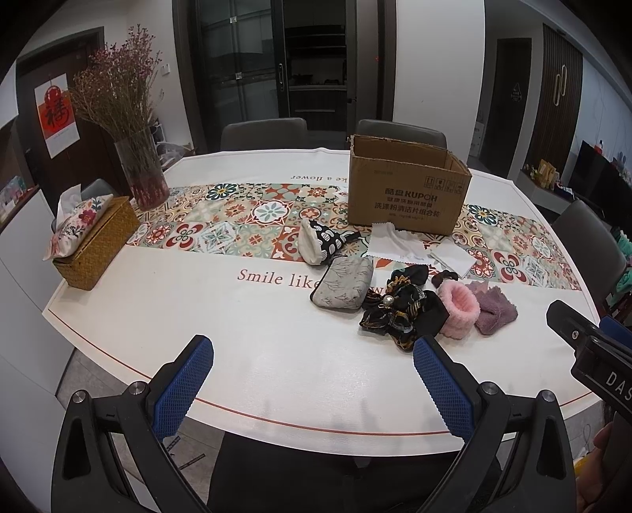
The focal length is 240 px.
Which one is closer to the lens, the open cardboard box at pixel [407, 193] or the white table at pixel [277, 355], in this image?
the white table
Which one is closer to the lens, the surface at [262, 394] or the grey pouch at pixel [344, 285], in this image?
the surface at [262, 394]
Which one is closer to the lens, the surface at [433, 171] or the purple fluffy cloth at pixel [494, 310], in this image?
the purple fluffy cloth at pixel [494, 310]
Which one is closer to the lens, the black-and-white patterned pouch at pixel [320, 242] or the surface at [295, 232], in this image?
the black-and-white patterned pouch at pixel [320, 242]
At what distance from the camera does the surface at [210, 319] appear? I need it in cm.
35.8 centimetres
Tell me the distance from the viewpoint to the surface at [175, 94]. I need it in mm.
1361 millimetres
